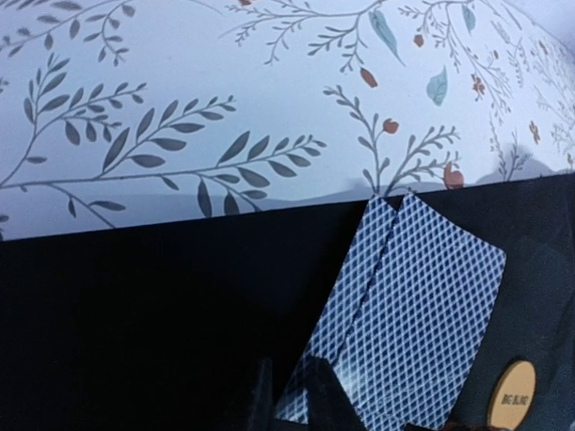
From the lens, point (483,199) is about 14 centimeters away.
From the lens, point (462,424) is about 12 centimeters away.
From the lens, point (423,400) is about 10 centimeters away.
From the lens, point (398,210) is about 12 centimeters away.
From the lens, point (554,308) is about 16 centimeters away.
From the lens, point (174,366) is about 8 centimeters away.
